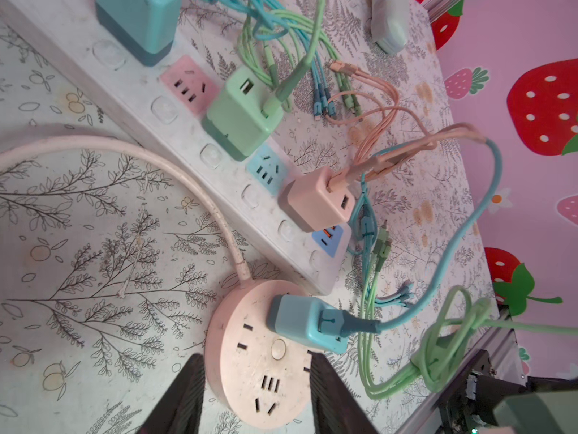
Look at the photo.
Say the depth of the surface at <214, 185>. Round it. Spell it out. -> eighteen centimetres
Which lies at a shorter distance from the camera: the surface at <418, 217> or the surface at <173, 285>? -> the surface at <173, 285>
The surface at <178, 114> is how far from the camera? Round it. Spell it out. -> seventeen centimetres
